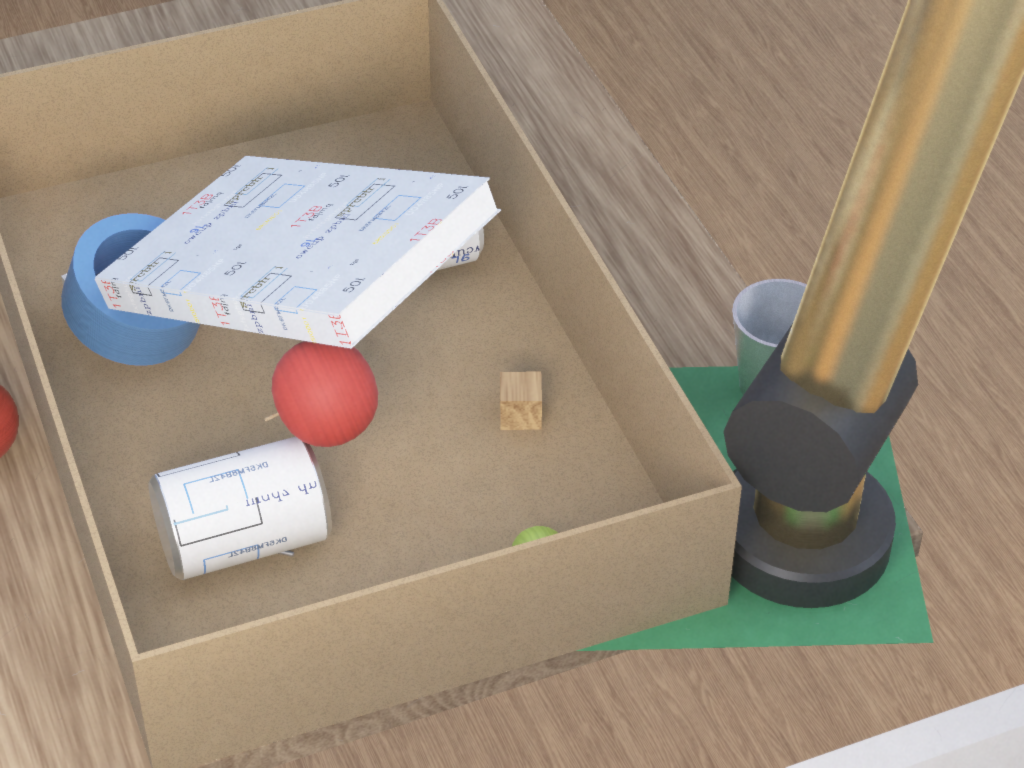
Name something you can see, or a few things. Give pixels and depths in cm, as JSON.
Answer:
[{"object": "block", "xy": [520, 401], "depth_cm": 156.8}]

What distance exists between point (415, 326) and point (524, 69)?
0.34 m

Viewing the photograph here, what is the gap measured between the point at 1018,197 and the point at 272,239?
1.93 m

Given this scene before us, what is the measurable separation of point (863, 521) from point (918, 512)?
51.77 inches

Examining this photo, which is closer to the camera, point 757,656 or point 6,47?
point 6,47

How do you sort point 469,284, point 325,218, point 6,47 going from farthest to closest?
point 6,47
point 469,284
point 325,218

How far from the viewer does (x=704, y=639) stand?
1.46m

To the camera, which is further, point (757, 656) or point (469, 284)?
point (757, 656)

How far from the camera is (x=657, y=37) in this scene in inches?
137.22

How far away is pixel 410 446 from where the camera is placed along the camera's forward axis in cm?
157.6

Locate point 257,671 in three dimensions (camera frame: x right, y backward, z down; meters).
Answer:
(-0.157, -1.340, 0.178)

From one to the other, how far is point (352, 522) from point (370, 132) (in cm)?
43.8

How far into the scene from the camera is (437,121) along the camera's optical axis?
184.4 cm

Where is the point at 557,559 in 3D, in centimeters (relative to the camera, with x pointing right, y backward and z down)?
(2.9, -137.4, 11.1)

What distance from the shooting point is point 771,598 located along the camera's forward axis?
57.97 inches

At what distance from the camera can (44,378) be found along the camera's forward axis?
57.41 inches

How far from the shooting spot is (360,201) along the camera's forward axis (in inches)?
60.25

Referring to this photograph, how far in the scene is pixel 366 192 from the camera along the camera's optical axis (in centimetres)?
153.9
